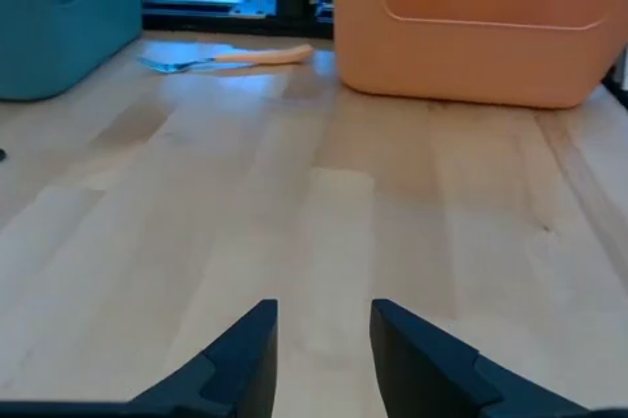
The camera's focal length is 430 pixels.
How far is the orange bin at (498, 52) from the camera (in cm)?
36.3
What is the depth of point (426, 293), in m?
0.234
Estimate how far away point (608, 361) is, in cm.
20.2
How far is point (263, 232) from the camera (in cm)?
27.1
